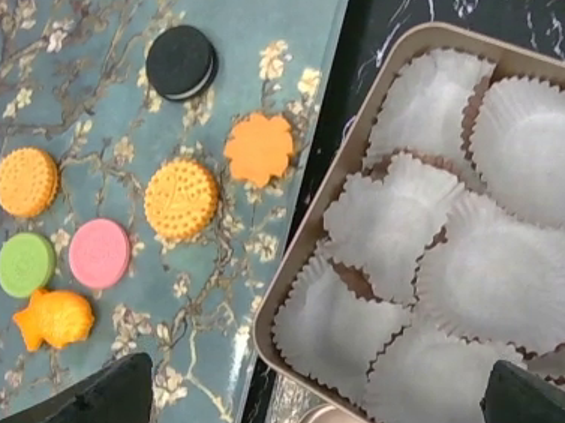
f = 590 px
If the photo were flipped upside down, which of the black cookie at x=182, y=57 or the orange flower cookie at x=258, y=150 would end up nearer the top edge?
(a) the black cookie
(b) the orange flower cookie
b
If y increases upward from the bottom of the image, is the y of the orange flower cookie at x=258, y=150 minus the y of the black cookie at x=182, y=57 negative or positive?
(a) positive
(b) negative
b
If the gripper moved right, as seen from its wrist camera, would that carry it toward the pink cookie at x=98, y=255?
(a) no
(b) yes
a
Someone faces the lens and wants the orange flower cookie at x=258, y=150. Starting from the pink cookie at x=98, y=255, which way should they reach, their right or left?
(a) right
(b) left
b
